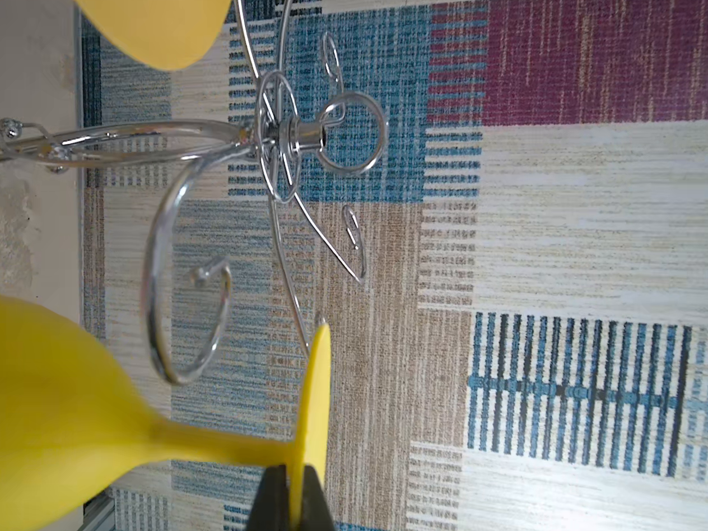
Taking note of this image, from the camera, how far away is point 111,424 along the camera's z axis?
10.1 cm

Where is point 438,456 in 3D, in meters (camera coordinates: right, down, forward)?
(0.102, 0.224, 0.491)

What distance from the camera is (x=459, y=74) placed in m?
0.468

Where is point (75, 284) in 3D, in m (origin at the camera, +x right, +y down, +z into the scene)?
(-0.364, 0.024, 0.440)

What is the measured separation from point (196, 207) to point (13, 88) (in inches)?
8.84

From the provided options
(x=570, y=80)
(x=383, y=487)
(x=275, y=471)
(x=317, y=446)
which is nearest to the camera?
(x=275, y=471)

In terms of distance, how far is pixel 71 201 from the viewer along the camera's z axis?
42.7 centimetres

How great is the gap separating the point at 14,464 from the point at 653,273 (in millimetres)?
556

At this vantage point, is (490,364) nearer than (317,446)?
No

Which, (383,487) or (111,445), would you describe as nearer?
(111,445)

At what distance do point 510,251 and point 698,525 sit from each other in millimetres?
343

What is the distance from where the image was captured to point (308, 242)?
1.599 ft

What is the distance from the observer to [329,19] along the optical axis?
0.473 m

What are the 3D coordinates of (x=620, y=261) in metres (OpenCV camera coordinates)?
(0.284, -0.004, 0.465)

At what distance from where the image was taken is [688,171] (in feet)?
1.506

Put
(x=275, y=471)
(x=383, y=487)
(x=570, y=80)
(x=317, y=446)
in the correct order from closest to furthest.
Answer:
(x=275, y=471)
(x=317, y=446)
(x=570, y=80)
(x=383, y=487)

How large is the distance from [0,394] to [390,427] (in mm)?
458

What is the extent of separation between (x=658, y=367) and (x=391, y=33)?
463 mm

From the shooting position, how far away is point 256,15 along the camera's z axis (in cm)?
47.6

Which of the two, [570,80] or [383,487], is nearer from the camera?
[570,80]

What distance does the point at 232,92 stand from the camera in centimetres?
48.3

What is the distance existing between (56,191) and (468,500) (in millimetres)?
617

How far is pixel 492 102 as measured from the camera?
467 millimetres
